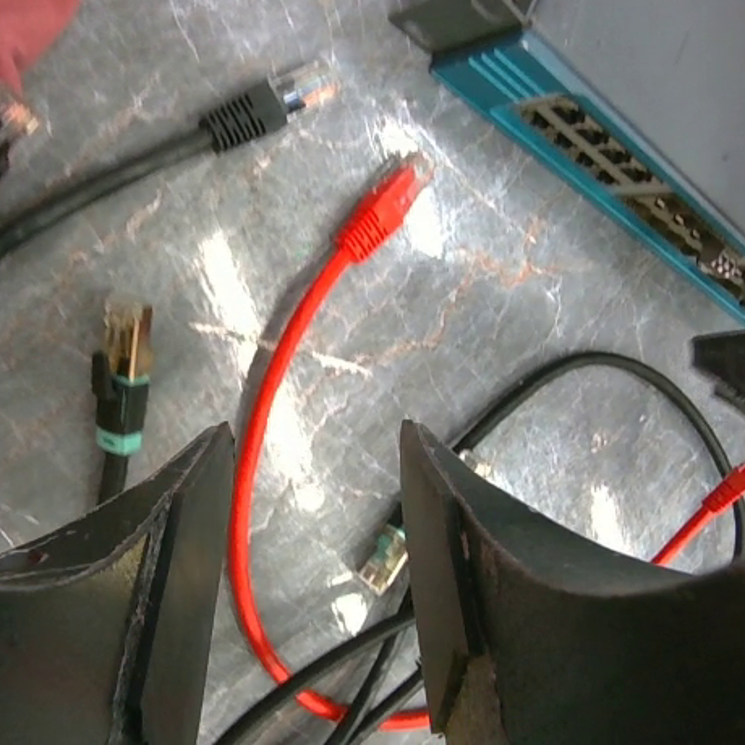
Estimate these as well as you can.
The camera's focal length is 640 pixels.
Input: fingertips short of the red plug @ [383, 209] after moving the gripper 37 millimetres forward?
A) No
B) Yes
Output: B
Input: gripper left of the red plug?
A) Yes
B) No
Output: A
